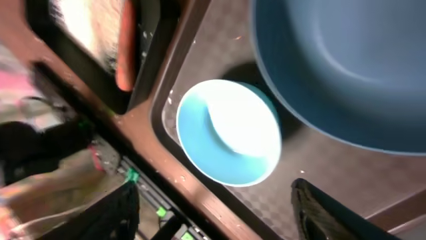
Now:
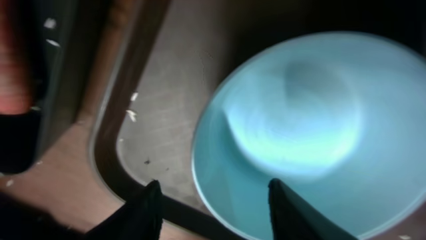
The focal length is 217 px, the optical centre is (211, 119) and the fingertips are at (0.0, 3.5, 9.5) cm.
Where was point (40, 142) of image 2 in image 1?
[131, 99]
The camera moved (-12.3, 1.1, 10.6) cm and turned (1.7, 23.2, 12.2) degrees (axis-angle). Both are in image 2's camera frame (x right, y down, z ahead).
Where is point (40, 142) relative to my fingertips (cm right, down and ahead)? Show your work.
Same point in image 1: (131, 99)
Lens distortion: small
Without the rotation = (131, 99) rotated by (-1.7, -23.2, -12.2) degrees = (4, 134)
Disparity in x = 4 - 40 = -36 px
Pixels from centre = 4 - 211 = -207 px
Depth = (focal length * move right - pixels from centre * move ahead) / disparity = (217 * (-12.3) - (-207) * 10.6) / (-36) = (-2669.1 - (-2194.2)) / (-36) = -474.9 / (-36) = 13.2 cm
Right of the camera = (x - centre x) * depth / focal length = (40 - 211) * 13.2 / 217 = -10.4 cm
Down from the camera = (y - centre y) * depth / focal length = (142 - 119) * 13.2 / 217 = 1.4 cm
Offset = (right, down, depth) - fingertips = (-10.4, 1.4, 13.2) - (0.0, 3.5, 9.5) = (-10.4, -2.1, 3.7) cm
Between the fingers? no
